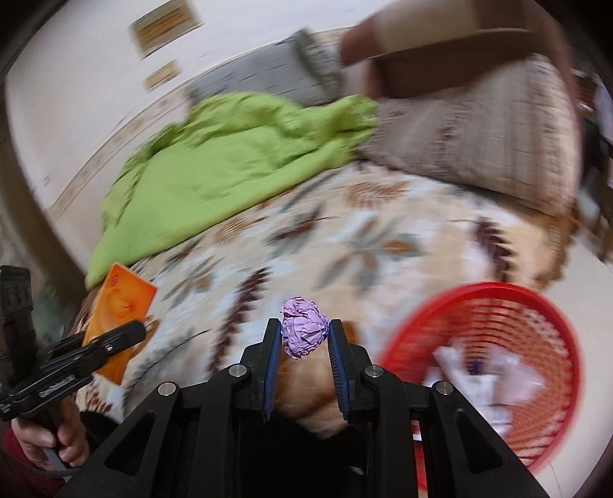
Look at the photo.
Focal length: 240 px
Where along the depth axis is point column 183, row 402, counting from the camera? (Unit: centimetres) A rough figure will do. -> 6 cm
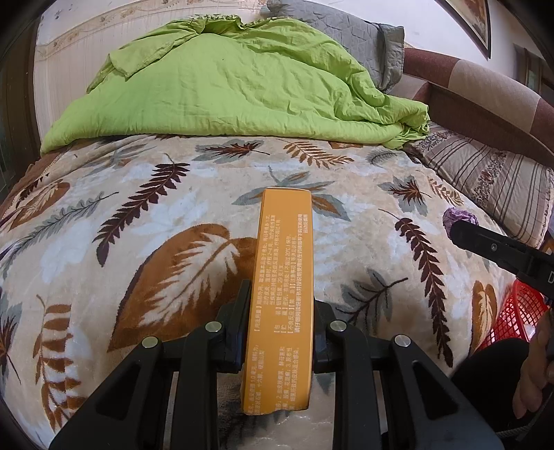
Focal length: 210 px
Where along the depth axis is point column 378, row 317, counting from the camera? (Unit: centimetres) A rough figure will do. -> 16 cm
